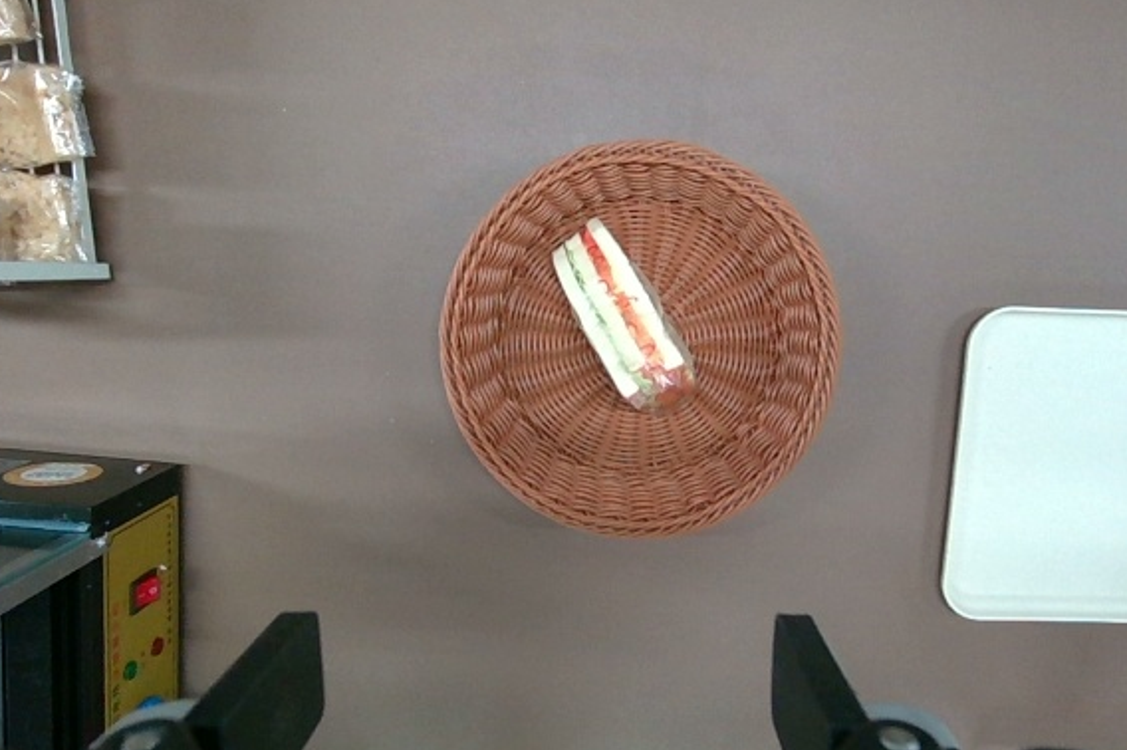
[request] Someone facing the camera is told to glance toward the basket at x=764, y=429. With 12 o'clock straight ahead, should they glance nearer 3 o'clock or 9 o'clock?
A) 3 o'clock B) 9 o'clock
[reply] B
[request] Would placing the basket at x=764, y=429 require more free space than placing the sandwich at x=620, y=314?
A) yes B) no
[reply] A
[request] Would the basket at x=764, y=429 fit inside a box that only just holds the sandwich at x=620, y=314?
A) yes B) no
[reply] B
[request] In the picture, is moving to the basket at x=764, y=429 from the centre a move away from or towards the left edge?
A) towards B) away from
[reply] B
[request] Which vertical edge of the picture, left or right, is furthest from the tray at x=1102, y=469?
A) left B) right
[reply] A
